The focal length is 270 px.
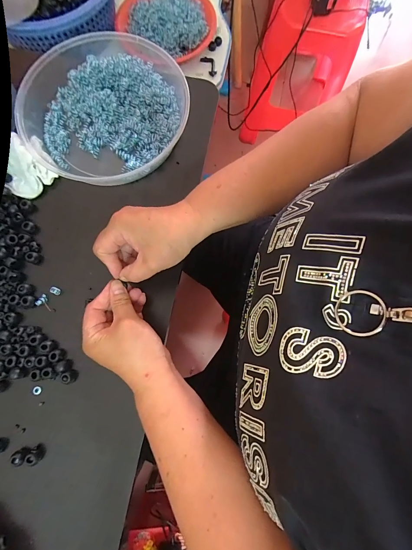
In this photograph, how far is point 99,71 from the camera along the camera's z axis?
389 millimetres

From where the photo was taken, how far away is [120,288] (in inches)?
11.91

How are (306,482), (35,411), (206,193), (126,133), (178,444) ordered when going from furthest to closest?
(126,133), (35,411), (206,193), (178,444), (306,482)

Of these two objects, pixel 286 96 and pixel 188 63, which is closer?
pixel 188 63

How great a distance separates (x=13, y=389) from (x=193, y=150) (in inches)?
15.52

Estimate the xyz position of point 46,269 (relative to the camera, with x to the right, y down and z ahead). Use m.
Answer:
(-0.212, -0.007, 0.361)

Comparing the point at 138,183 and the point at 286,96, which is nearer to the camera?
the point at 138,183

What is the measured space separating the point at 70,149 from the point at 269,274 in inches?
13.53

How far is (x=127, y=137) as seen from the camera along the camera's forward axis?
0.382 metres

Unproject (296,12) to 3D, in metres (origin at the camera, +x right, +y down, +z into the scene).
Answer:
(0.255, -0.735, 0.761)

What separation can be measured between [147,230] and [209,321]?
2.806 feet

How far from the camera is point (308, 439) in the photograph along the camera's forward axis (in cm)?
15.7

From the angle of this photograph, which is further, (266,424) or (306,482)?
(266,424)

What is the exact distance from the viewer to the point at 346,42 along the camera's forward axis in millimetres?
826

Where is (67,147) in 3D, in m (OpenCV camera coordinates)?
(-0.198, -0.182, 0.387)

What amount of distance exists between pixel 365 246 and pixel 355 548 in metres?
0.159

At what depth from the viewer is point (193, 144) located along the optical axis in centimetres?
39.1

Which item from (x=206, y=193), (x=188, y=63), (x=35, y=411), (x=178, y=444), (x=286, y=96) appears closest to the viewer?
(x=178, y=444)

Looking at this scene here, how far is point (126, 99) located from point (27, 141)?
0.488 ft

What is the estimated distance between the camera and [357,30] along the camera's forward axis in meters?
0.793

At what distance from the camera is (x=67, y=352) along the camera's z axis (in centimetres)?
34.2

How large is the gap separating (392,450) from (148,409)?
0.200 meters

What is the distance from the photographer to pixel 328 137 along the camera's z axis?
0.904 feet
